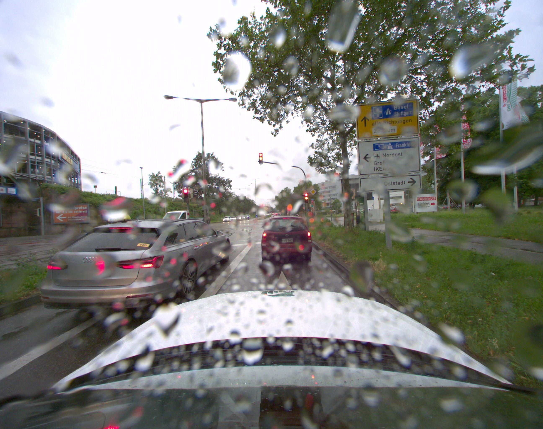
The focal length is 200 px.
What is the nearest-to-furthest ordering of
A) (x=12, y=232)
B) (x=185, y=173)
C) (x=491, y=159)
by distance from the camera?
(x=12, y=232)
(x=491, y=159)
(x=185, y=173)

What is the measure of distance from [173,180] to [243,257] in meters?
66.8

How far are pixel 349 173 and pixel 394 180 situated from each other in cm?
141

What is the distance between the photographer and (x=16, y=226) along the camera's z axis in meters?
26.6

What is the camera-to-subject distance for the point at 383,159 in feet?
22.0

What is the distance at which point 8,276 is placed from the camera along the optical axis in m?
3.84

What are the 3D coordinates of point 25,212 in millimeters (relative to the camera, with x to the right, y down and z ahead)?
(-33223, -67, 27022)

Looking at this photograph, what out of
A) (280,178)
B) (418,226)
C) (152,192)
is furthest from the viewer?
(152,192)

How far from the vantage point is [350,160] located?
6.96 m

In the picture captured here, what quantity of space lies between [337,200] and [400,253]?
8.25ft

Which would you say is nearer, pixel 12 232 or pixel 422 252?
pixel 422 252

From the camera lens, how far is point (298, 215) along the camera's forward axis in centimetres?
621

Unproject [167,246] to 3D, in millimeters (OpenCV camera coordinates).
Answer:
(-1725, 523, 3264)

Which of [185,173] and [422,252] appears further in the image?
[185,173]

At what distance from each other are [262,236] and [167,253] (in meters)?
3.31

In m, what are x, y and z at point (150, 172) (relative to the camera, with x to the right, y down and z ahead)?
(-28.09, -8.98, 45.87)

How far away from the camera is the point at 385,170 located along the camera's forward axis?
672 cm

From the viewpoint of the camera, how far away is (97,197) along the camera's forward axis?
1312 inches

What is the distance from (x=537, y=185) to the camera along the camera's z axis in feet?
26.5

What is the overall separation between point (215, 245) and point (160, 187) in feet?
160

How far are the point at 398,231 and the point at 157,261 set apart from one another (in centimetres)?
1325

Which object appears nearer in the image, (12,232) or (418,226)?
(418,226)

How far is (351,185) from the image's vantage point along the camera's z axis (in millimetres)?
7008
